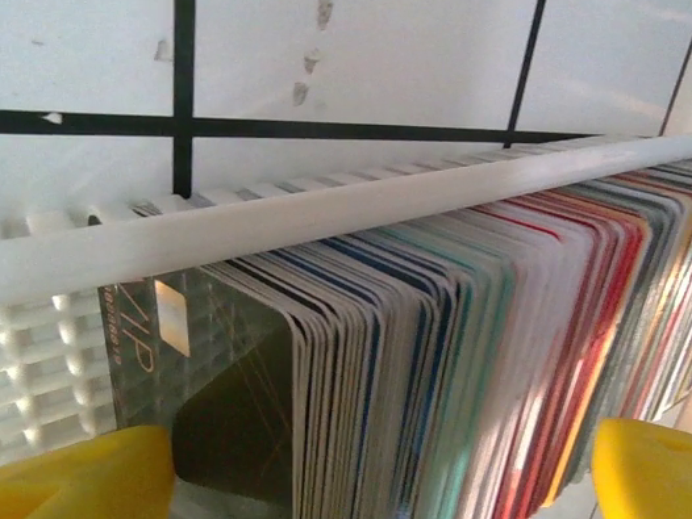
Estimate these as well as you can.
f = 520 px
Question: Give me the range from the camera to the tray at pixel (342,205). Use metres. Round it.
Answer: Somewhere near 0.08 metres.

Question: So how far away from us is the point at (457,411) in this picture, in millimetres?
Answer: It's roughly 90 millimetres from the lens.

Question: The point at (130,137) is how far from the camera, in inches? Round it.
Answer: Roughly 4 inches from the viewpoint.

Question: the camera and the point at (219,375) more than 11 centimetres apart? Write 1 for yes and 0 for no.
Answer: 0

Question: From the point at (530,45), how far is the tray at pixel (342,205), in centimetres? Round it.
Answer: Around 10 centimetres, point to point.

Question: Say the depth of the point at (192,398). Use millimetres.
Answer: Close to 83 millimetres.

